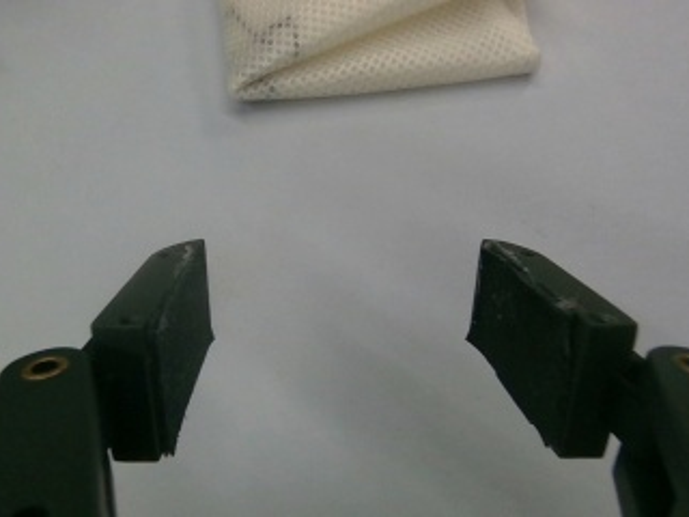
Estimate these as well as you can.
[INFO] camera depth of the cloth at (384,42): 21.5 cm
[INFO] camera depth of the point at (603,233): 17.3 cm
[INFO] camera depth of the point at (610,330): 7.1 cm
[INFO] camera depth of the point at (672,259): 16.6 cm
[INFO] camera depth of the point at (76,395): 5.9 cm
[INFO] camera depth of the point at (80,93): 23.6 cm
